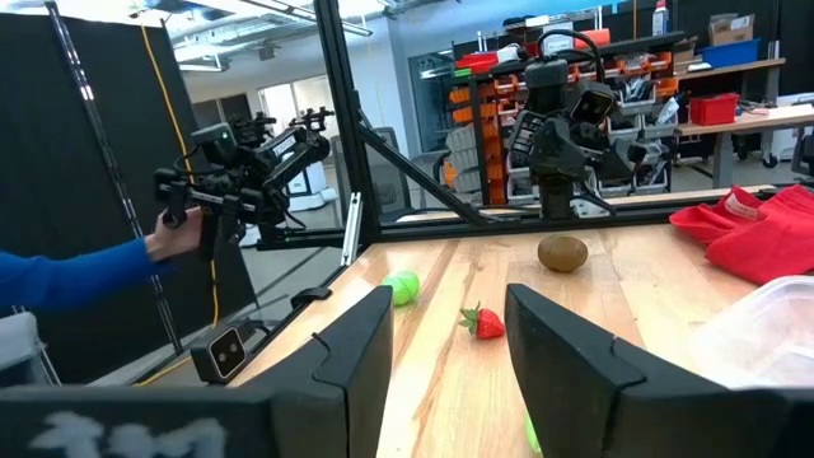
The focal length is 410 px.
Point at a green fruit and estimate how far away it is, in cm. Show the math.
Pixel: (402, 280)
Endpoints: (396, 274), (411, 300)
Span in the image = √((411 - 396)² + (300 - 274)²) = 30 px
Actual span ≈ 4.0 cm
Distance = focal length × actual span / span in the image = 410 × 4.0 / 30 = 54.7 cm
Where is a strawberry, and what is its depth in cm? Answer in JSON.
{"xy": [485, 325], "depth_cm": 43.4}
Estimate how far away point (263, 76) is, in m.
4.644
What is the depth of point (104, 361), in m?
2.071
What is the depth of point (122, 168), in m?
2.119
